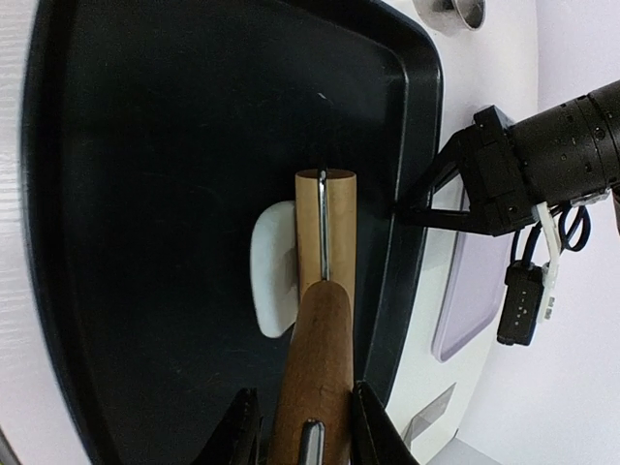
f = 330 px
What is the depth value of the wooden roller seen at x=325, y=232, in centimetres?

15.1

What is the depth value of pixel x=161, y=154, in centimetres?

13.4

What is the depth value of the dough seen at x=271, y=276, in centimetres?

16.7

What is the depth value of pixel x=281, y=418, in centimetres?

7.9

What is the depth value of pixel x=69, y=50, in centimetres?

9.6

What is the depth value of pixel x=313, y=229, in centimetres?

15.2

